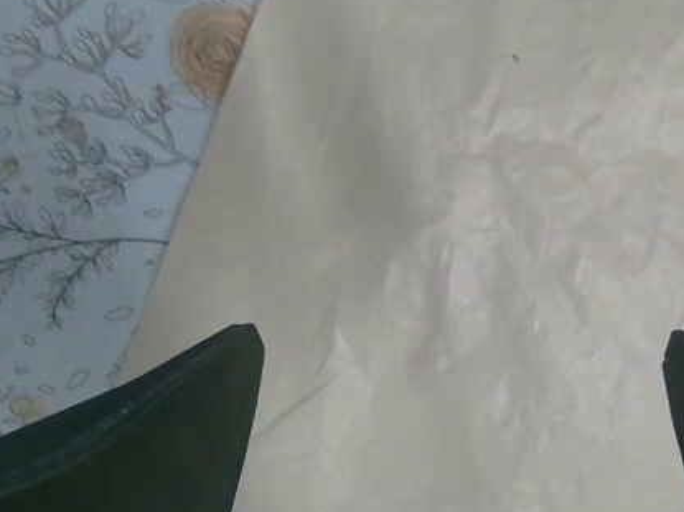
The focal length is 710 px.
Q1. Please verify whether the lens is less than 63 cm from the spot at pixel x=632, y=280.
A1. yes

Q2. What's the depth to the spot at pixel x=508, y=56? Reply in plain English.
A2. The spot at pixel x=508, y=56 has a depth from the camera of 27.7 cm.

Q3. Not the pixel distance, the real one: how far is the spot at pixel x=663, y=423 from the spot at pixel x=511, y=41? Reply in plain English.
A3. The Euclidean distance from the spot at pixel x=663, y=423 to the spot at pixel x=511, y=41 measures 17.7 cm.

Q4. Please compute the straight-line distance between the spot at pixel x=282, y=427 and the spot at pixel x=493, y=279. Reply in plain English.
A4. distance from the spot at pixel x=282, y=427 to the spot at pixel x=493, y=279 is roughly 10.7 cm

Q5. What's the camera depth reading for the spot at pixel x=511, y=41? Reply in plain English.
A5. By my estimate, the spot at pixel x=511, y=41 is 27.7 cm from the camera.

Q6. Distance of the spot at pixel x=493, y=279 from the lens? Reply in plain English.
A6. From the viewpoint of this photo, the spot at pixel x=493, y=279 is 29.0 cm away.

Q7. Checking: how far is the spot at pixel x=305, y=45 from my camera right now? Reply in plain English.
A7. Relative to the camera, the spot at pixel x=305, y=45 sits at a depth of 28.3 cm.

